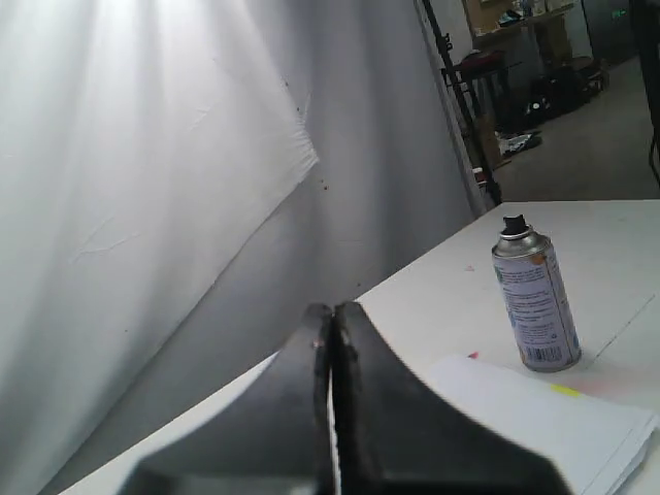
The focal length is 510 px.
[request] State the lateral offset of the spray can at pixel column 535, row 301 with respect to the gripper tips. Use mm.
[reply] About 203 mm right, I think.
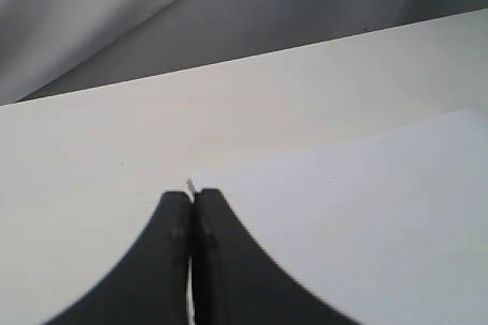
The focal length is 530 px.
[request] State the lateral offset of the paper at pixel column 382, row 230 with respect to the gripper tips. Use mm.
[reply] About 147 mm right, I think.
